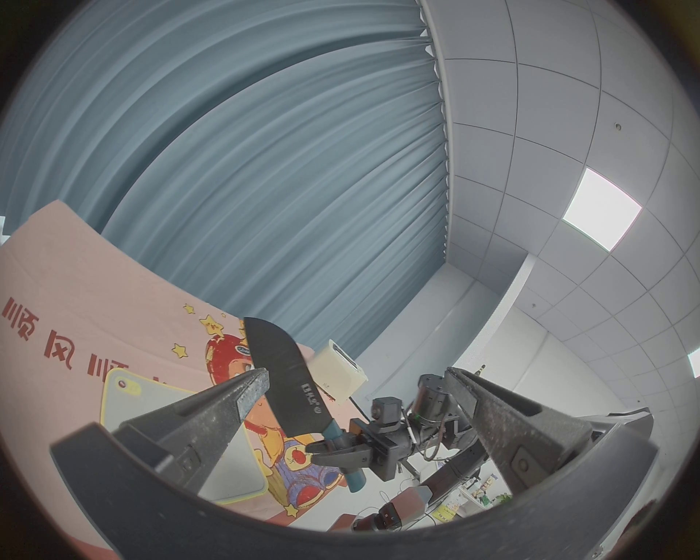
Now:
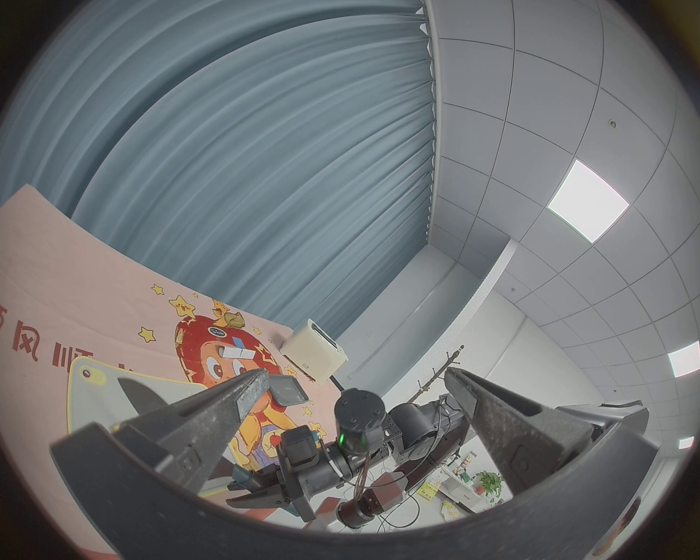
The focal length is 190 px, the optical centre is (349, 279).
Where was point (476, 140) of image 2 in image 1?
[488, 157]
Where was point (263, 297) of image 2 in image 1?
[284, 317]
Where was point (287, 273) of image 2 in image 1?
[308, 294]
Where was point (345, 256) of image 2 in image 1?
[364, 277]
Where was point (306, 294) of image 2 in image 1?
[326, 314]
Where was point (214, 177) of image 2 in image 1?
[240, 203]
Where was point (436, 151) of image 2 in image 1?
[449, 170]
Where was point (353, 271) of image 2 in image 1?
[372, 291]
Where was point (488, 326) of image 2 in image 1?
[510, 344]
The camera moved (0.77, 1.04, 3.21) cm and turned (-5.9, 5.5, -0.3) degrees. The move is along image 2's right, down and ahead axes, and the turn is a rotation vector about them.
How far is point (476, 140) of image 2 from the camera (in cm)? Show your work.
Same point in image 1: (488, 157)
Lens distortion: too large to triangulate
Depth ≈ 130.5 cm
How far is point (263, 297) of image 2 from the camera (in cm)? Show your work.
Same point in image 1: (284, 317)
Lens distortion: small
Without the rotation = (284, 317) rotated by (5.9, -5.5, 0.3) degrees = (264, 298)
Shift in x = 264 - 263 = 1 px, too small to triangulate
Depth ≈ 146.3 cm
